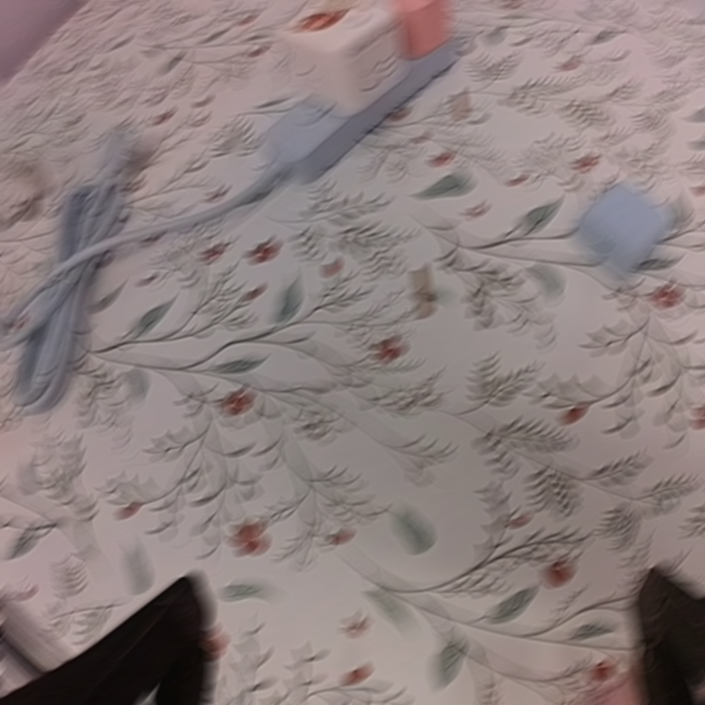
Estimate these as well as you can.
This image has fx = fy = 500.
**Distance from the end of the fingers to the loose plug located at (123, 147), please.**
The loose plug located at (123, 147) is 38.1 centimeters away.

